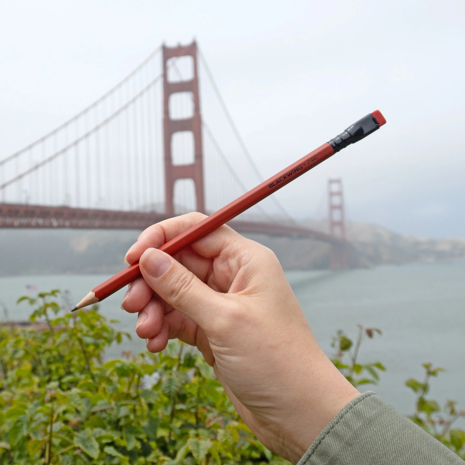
Question: Quick question, how long is the pencil located at x=243, y=202?
A) 398 mm B) 199 mm
Answer: B

Question: What's the spatial distance between the pencil located at x=243, y=202 and the black ferrule located at x=355, y=132?
A) 122 mm B) 71 mm
Answer: B

Question: Tell me how wide the pencil located at x=243, y=202 is.
Answer: 7 mm

Question: Longest side of the black ferrule — how long?
A) 41 mm B) 28 mm
Answer: B

Question: How wide does the hand have to open to take the black ferrule?
Answer: 9 mm

